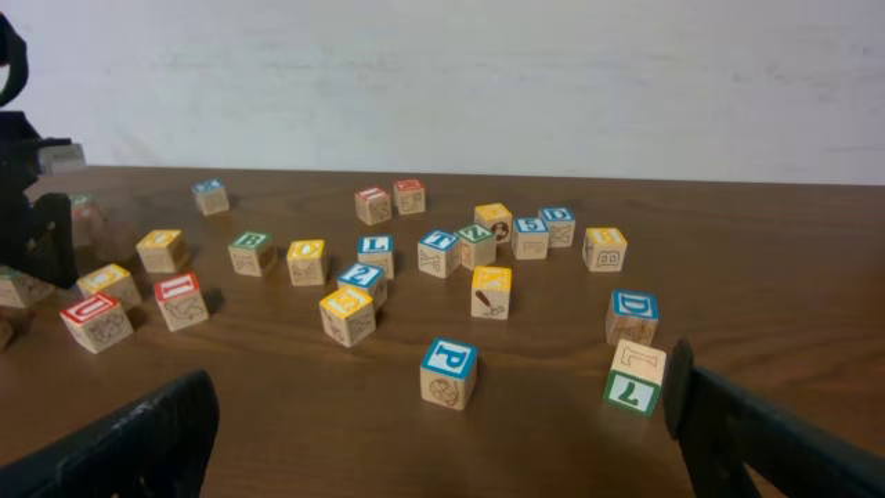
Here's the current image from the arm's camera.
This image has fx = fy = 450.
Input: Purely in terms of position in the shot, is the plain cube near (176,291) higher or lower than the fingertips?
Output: The plain cube near (176,291) is higher in the shot.
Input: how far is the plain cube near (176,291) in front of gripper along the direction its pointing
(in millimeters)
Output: Moving straight along its axis, the tool tip reaches the level of the plain cube near (176,291) after 231 millimeters.
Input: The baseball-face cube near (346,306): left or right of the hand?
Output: The lateral correction needed for the baseball-face cube near (346,306) is to the left.
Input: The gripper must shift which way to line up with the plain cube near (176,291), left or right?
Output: The side of the gripper that the plain cube near (176,291) is on is the left.
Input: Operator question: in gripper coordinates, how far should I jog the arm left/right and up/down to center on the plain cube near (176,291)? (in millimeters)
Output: The alignment correction needed for the plain cube near (176,291) in the gripper's frame is 207 millimeters left and 105 millimeters down.
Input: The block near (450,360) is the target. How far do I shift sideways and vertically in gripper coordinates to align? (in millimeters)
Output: The in-plane displacement from the gripper axis to the block near (450,360) amounts to 7 millimeters right and 112 millimeters down.
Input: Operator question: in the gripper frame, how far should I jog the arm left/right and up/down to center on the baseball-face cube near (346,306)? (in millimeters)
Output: To center the baseball-face cube near (346,306) on the tool axis, the gripper moves 69 millimeters left and 106 millimeters down.
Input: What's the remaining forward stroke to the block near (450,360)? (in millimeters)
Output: The axial distance from the jaws to the block near (450,360) is 158 millimeters.
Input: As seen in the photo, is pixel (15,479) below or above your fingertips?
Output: Pixel (15,479) appears below the fingertips in the photo.
